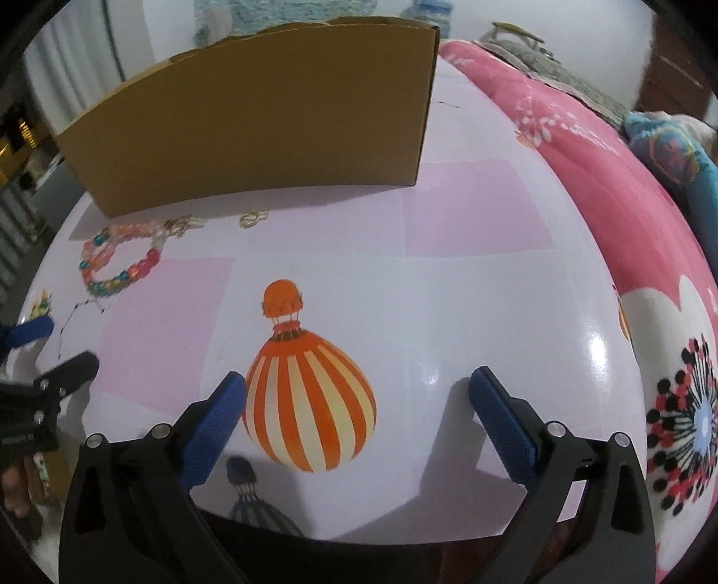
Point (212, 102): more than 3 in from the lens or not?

Yes

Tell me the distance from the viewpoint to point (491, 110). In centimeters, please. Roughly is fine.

25 cm

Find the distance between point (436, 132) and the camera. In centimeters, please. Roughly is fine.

22 cm

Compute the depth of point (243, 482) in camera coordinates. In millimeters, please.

94 mm

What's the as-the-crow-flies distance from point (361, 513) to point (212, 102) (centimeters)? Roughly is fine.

22 cm

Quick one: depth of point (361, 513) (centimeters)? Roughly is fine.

9 cm

